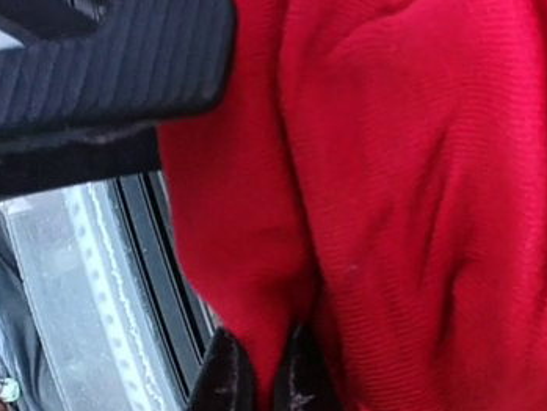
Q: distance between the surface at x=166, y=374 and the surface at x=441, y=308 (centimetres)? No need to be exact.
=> I get 15 cm.
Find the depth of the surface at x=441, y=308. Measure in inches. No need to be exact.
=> It's 3 in away.
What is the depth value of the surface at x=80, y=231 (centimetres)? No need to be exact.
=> Maybe 24 cm.
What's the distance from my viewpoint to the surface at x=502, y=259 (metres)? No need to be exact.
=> It's 0.06 m away.
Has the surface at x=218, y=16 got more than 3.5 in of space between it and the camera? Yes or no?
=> no
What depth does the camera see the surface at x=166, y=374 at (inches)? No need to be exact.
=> Roughly 8 in.
